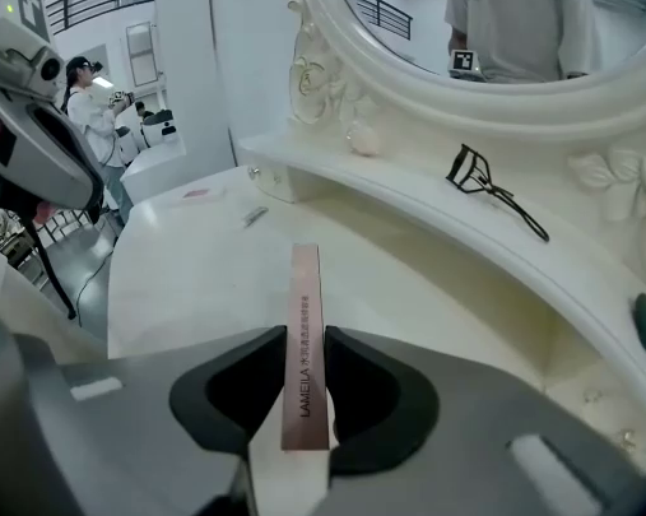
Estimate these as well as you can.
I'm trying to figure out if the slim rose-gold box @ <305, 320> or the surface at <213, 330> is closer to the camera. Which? The slim rose-gold box @ <305, 320>
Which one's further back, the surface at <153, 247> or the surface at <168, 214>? The surface at <168, 214>
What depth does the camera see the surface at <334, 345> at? 0.097 metres
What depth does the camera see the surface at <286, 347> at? 0.103 metres
